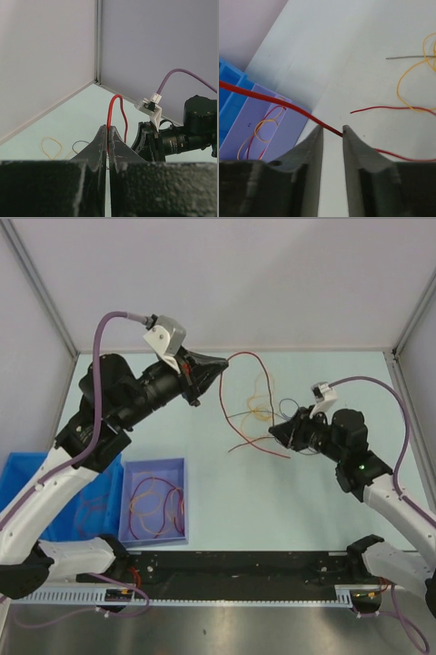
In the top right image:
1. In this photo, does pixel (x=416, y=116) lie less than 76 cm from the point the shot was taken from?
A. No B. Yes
B. Yes
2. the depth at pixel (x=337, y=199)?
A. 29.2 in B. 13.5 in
B. 13.5 in
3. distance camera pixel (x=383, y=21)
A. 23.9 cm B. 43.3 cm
B. 43.3 cm
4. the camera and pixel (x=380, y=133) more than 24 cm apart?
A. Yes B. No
A. Yes
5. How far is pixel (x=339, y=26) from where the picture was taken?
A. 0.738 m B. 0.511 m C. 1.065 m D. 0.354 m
B. 0.511 m
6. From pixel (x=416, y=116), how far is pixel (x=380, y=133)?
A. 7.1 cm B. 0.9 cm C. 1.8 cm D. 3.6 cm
A. 7.1 cm
